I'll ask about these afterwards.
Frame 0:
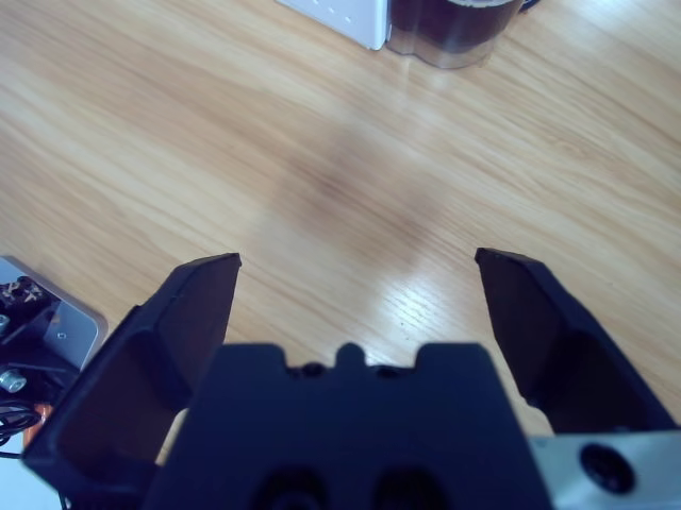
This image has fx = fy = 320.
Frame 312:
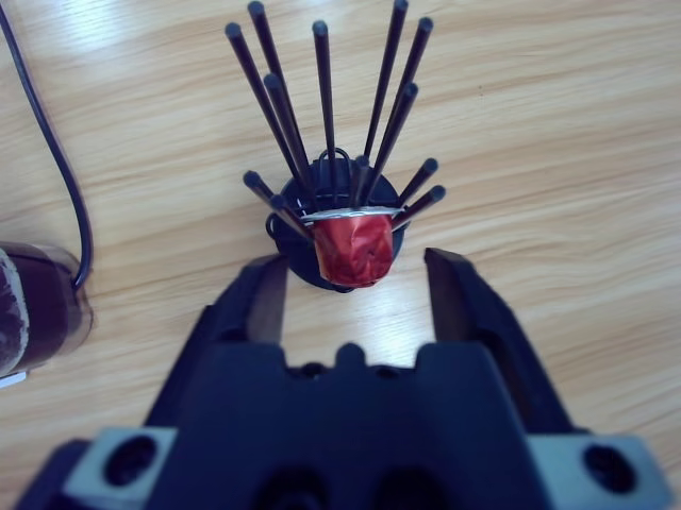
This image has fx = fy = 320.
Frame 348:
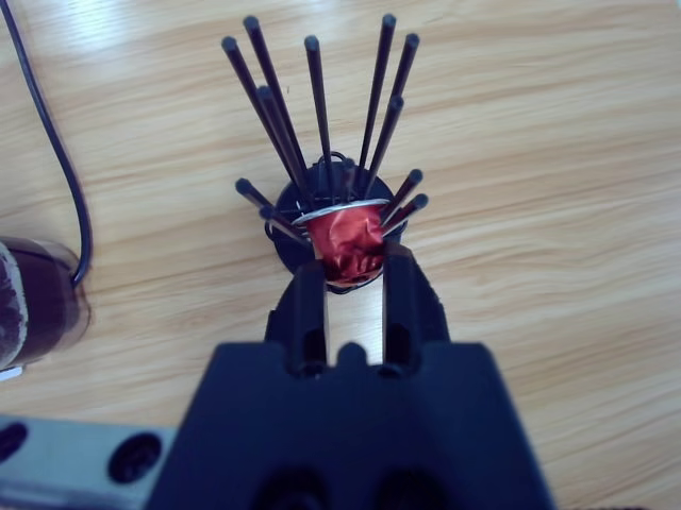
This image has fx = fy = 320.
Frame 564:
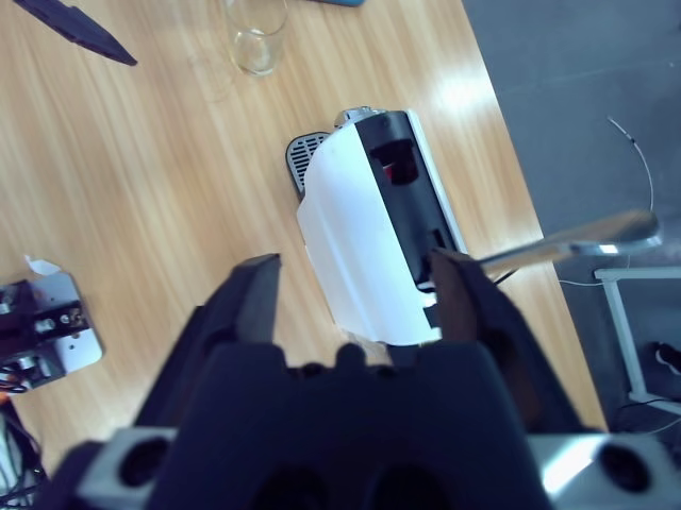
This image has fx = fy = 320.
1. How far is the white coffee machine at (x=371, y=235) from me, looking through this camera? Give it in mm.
261 mm
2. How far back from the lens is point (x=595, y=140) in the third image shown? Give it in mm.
295 mm
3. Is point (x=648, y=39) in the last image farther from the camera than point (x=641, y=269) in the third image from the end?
yep
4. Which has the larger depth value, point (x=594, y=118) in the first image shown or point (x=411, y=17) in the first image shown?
point (x=594, y=118) in the first image shown
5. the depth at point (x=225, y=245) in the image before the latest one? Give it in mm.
272 mm
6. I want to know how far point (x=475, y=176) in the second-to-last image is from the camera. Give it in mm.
287 mm
